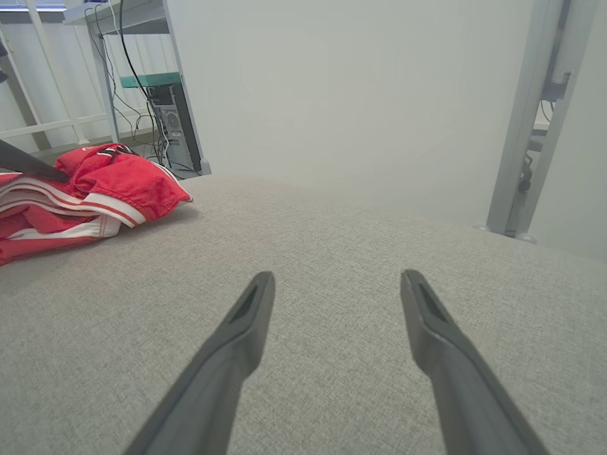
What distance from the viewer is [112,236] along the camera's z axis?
34.8 centimetres

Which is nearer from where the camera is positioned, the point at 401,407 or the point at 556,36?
the point at 401,407

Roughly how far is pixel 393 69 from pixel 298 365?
58.1cm

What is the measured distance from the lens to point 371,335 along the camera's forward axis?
7.08 inches

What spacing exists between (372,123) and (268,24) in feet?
1.128

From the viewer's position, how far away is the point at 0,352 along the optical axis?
0.703 feet

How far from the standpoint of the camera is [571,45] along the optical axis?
40.4cm

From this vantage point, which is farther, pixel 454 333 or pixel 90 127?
pixel 90 127

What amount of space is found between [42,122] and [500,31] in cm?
259.9

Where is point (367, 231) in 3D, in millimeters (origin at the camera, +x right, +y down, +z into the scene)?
(63, 4, 308)

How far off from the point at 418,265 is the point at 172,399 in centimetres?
21.7

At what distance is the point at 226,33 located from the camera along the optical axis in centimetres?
85.3

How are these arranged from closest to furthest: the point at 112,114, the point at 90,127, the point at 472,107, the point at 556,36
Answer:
the point at 556,36, the point at 472,107, the point at 112,114, the point at 90,127

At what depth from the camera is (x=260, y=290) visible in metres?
0.096

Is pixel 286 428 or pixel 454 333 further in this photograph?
pixel 286 428

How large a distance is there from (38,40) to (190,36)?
1.744 meters

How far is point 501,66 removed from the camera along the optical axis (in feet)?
1.525

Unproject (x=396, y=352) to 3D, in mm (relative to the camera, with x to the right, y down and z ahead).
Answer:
(52, 70, 166)

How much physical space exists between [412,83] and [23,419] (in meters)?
0.646

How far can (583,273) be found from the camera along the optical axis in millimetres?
221

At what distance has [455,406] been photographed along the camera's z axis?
0.198 ft

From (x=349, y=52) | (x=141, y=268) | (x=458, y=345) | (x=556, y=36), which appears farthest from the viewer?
(x=349, y=52)

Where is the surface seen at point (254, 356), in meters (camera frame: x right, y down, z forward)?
(-0.013, 0.035, 0.083)
